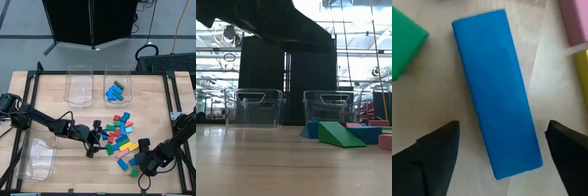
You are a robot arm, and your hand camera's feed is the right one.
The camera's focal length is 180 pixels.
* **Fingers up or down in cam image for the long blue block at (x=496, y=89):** up
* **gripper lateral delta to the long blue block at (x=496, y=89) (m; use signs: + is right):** -0.006
